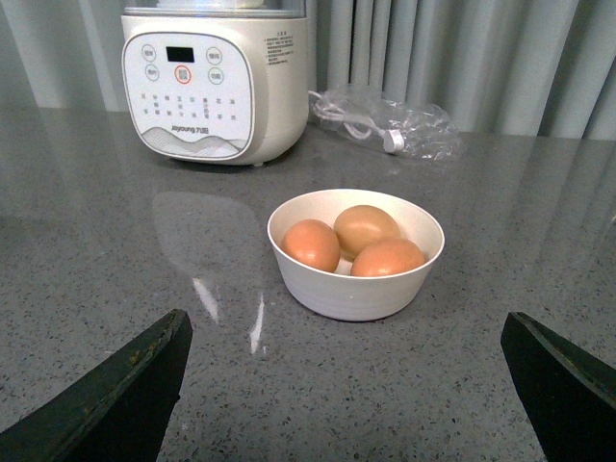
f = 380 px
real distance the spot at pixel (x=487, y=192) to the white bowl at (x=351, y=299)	29.0 cm.
